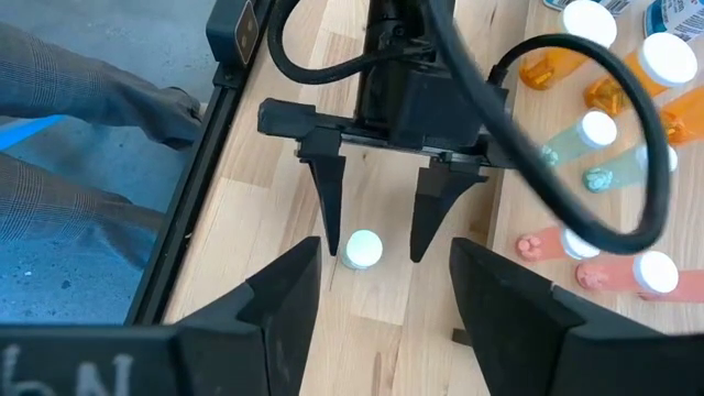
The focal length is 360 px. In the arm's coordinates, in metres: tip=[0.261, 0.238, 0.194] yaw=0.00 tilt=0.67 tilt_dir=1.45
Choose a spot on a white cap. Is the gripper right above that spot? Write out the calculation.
White cap: pixel (666, 54)
Where the gripper would land: (336, 294)
Offset right in the picture ≈ 0.247 m
Offset up in the picture ≈ 0.176 m
Picture right, in the arm's axes = (cos(yaw), sin(yaw)) = (cos(0.00), sin(0.00)) = (1.000, 0.000)
Picture up, in the arm's axes = (-sin(yaw), cos(yaw)) = (0.000, 1.000)
Move = offset right · picture right + offset up · picture up = 0.247 · (1.000, 0.000) + 0.176 · (0.000, 1.000) = (0.247, 0.176) m
New position = tip + move = (0.261, 0.238) + (0.247, 0.176) = (0.508, 0.414) m
Length of the move = √(0.247² + 0.176²) = 0.303 m
Lined up (within 0.02 m)? 0.303 ≥ 0.02, so no
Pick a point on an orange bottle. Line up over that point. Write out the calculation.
Orange bottle: pixel (683, 111)
Where the gripper would land: (336, 294)
Offset right in the picture ≈ 0.290 m
Offset up in the picture ≈ 0.149 m
Picture right, in the arm's axes = (cos(yaw), sin(yaw)) = (cos(0.00), sin(0.00)) = (1.000, 0.000)
Picture up, in the arm's axes = (-sin(yaw), cos(yaw)) = (0.000, 1.000)
Move = offset right · picture right + offset up · picture up = 0.290 · (1.000, 0.000) + 0.149 · (0.000, 1.000) = (0.290, 0.149) m
New position = tip + move = (0.261, 0.238) + (0.290, 0.149) = (0.551, 0.387) m
Length of the move = √(0.290² + 0.149²) = 0.326 m
Lined up to begin with (within 0.02 m)? 0.326 ≥ 0.02, so no
